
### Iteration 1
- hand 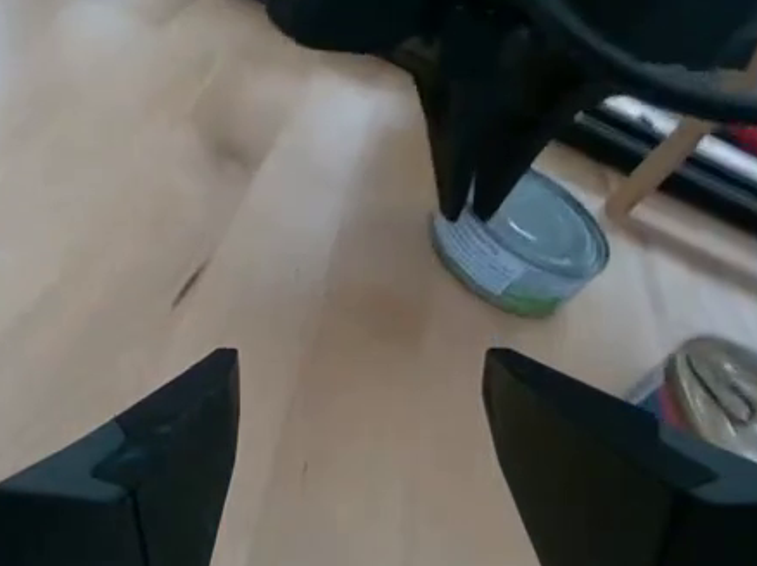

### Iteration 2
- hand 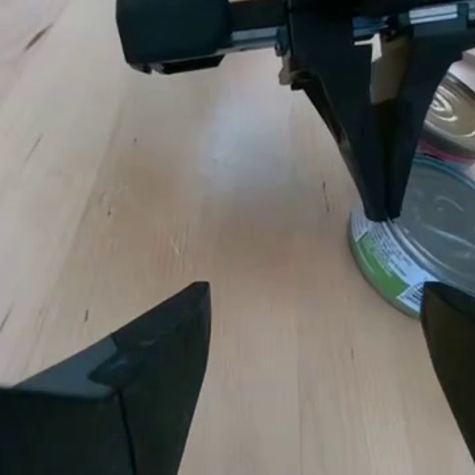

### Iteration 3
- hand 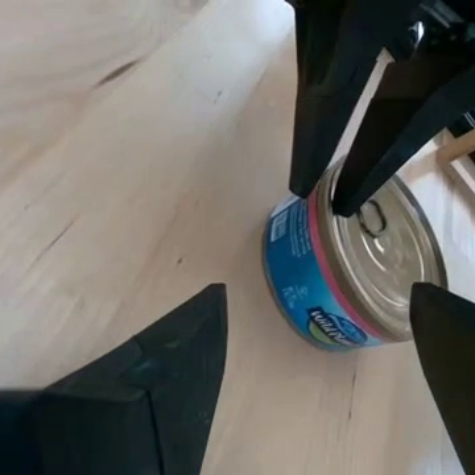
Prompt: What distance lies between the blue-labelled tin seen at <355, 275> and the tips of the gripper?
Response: 0.056 metres

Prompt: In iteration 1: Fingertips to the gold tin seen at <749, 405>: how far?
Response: 0.197 metres

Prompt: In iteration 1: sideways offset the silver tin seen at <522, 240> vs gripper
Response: right by 0.089 metres

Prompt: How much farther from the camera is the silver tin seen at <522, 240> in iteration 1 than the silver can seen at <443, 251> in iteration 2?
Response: 0.067 metres

